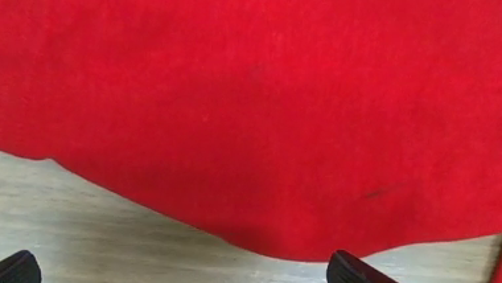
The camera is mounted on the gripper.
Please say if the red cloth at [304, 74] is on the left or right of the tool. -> Right
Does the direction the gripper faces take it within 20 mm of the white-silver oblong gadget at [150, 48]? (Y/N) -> Not in frame
